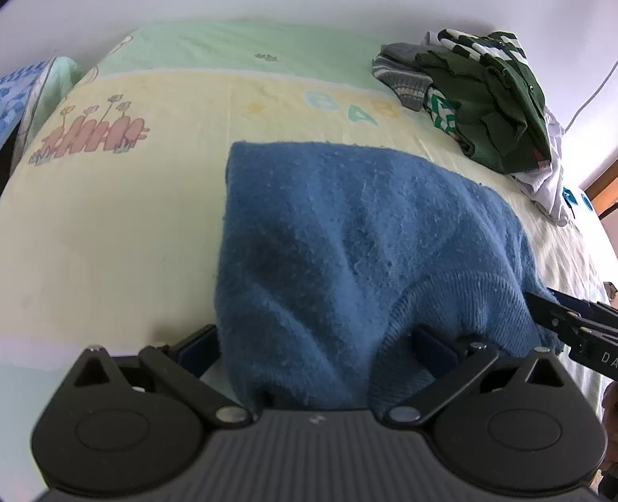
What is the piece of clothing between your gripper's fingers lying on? a pale sheet with printed pictures
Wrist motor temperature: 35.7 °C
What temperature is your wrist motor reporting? 35.7 °C
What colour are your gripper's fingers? black
From the camera, how far is the spot at (x=401, y=76)? Use m. Leave out the unit. 0.341
Depth estimate for the blue knitted sweater at (x=350, y=239), please. Use m. Leave out the unit. 0.134
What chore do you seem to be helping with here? folding clothes
